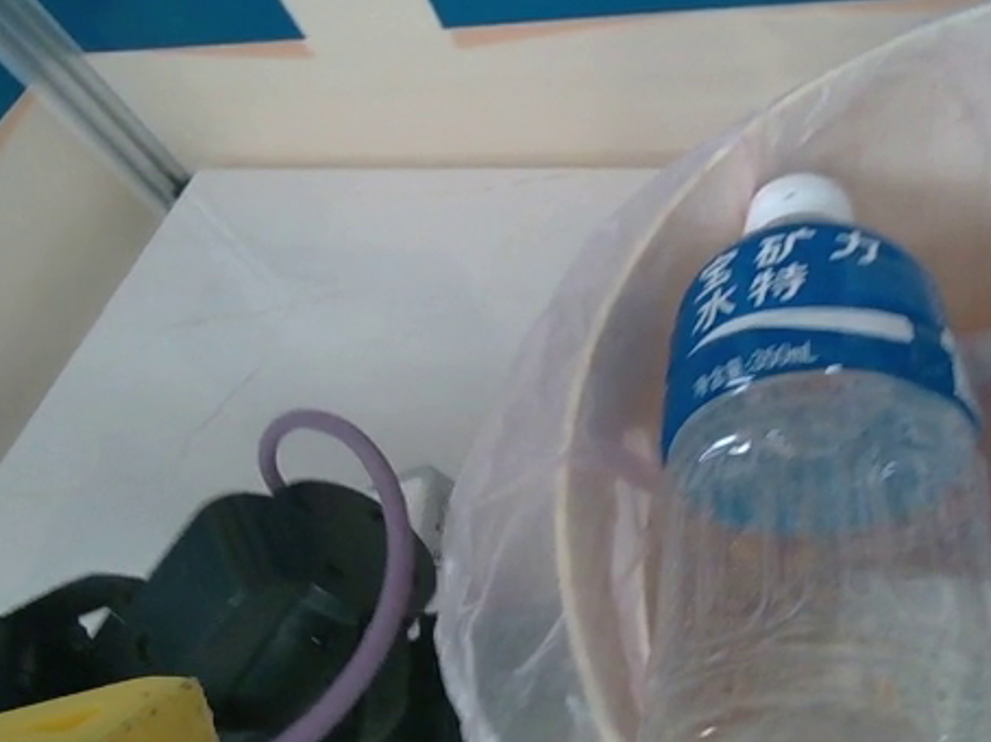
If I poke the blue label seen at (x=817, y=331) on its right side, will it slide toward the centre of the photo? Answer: yes
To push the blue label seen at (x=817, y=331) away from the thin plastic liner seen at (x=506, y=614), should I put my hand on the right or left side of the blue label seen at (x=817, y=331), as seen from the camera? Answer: left
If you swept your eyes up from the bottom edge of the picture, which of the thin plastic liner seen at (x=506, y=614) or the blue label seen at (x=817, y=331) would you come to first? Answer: the thin plastic liner
